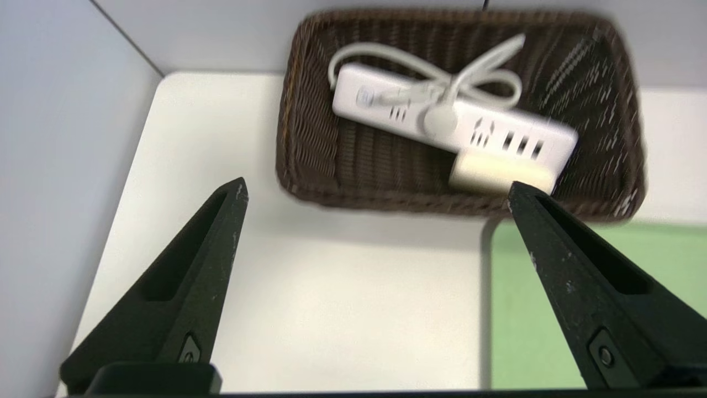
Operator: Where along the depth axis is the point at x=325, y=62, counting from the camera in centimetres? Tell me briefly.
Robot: It's 37.8 centimetres away.
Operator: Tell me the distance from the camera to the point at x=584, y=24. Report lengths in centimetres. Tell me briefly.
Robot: Its depth is about 32.0 centimetres.
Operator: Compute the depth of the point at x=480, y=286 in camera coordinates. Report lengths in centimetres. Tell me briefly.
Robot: I'd estimate 35.6 centimetres.
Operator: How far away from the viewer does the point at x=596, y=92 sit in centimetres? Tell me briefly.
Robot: About 32.8 centimetres.
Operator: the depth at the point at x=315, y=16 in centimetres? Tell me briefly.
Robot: About 35.7 centimetres.
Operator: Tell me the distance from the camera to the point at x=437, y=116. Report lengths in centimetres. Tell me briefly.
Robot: About 34.3 centimetres from the camera.
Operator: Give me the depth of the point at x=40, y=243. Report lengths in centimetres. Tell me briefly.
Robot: Its depth is about 33.9 centimetres.
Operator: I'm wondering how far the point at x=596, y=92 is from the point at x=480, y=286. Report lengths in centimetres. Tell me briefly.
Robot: Approximately 21.3 centimetres.
